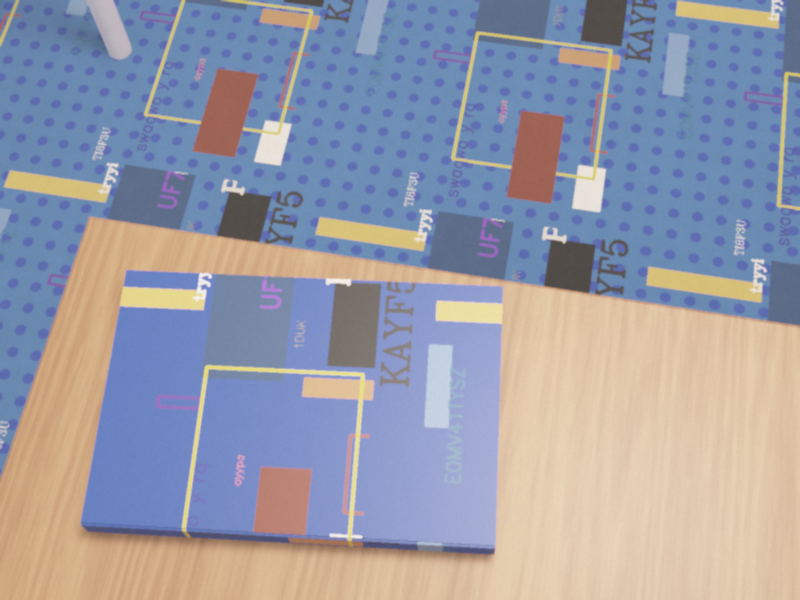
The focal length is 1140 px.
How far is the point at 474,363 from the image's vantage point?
0.493m

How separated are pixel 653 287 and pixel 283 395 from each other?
0.813 metres

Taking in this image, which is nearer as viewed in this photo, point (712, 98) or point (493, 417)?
point (493, 417)

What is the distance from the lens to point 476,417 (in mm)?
483

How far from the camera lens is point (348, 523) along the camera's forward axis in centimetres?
46.6

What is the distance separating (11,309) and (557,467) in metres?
0.907

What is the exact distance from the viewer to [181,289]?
1.681ft

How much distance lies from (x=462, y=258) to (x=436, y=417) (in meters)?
0.779

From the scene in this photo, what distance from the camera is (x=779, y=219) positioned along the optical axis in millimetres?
1263

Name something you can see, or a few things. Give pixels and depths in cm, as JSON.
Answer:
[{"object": "book", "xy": [301, 412], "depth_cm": 48.6}]

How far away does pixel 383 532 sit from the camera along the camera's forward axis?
464 millimetres

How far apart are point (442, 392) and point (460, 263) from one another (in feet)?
2.527

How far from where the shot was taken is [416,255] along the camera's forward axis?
1258 mm

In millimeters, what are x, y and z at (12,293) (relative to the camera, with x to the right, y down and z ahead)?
(-425, -7, 1254)

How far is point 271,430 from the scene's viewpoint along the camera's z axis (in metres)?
0.483

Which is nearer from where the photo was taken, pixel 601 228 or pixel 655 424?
pixel 655 424

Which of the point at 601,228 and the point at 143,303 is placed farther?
the point at 601,228

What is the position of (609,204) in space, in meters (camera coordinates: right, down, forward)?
(0.234, -0.107, 1.278)
